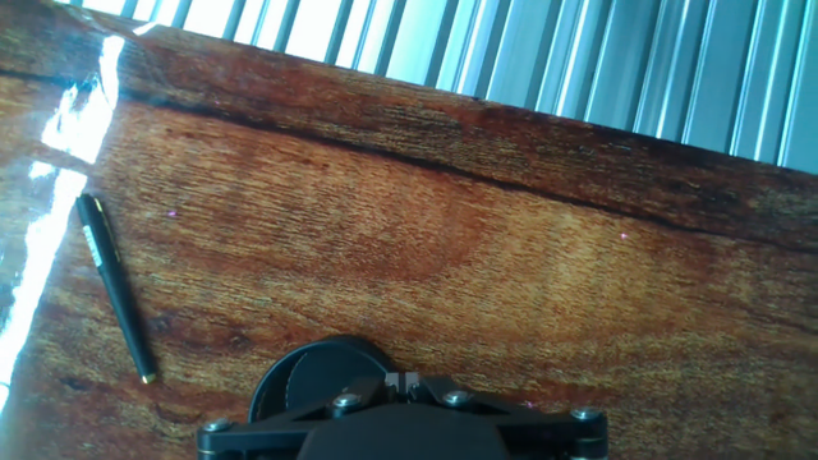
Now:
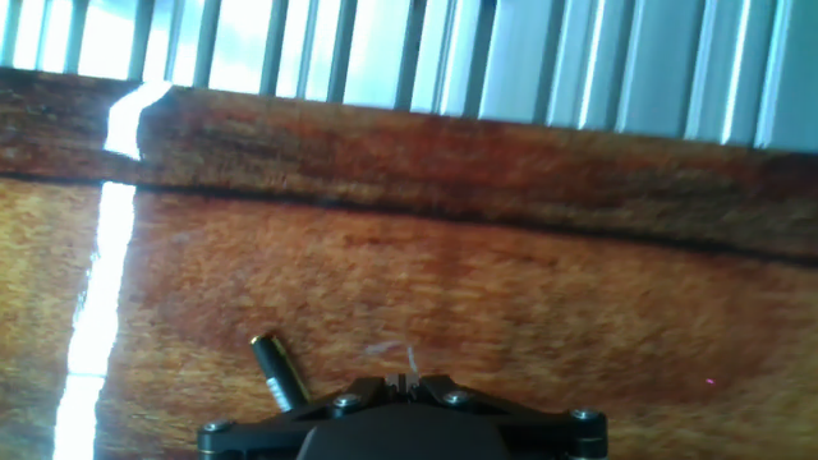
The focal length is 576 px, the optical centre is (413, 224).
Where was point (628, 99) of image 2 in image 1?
[393, 56]
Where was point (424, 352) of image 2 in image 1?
[217, 223]
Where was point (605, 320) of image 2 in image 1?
[358, 211]
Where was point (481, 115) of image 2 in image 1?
[285, 54]
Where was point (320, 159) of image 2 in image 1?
[156, 69]
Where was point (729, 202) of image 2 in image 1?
[455, 136]
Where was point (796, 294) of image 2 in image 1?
[497, 206]
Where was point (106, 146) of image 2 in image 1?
out of view
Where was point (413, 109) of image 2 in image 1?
[234, 43]
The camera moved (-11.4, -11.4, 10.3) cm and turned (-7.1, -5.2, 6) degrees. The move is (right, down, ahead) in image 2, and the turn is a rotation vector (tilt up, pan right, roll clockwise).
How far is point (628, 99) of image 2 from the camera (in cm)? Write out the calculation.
Same point in image 1: (393, 56)
Lens distortion: small
Without the rotation = (393, 56) rotated by (7.1, 5.2, -6) degrees = (423, -24)
Parallax in x = 423 - 628 = -205 px
Pixels from centre = 423 - 413 = 10 px
Depth = (focal length * move right - pixels from centre * move ahead) / parallax = (576 * (-11.4) - 10 * 10.3) / (-205) = (-6566.4 - 103) / (-205) = -6669.4 / (-205) = 32.5 cm
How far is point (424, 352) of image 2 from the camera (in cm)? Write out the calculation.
Same point in image 1: (217, 223)
Lens distortion: small
Without the rotation = (217, 223) rotated by (7.1, 5.2, -6) degrees = (270, 170)
Parallax in y = 170 - 352 = -182 px
Pixels from centre = 170 - 224 = -54 px
Depth = (focal length * move down - pixels from centre * move ahead) / parallax = (576 * (-11.4) - (-54) * 10.3) / (-182) = (-6566.4 - (-556.2)) / (-182) = -6010.2 / (-182) = 33.0 cm
